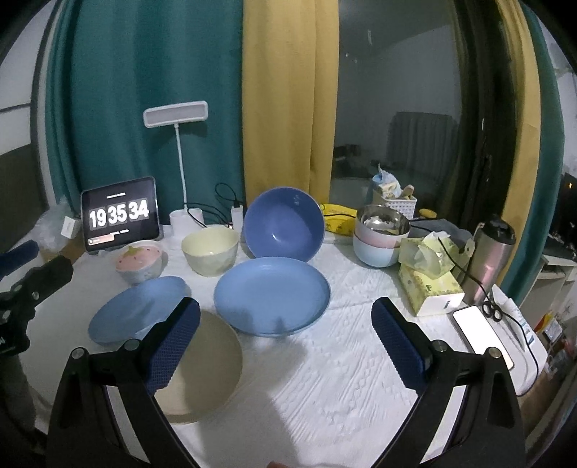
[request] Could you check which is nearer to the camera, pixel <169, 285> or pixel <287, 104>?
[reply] pixel <169, 285>
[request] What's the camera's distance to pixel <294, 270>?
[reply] 42.8cm
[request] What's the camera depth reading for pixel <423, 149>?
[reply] 93.6cm
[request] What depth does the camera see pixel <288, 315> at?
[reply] 34.2cm
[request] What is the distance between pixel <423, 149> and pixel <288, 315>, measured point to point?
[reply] 109.6cm
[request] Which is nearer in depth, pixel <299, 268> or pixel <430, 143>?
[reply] pixel <299, 268>
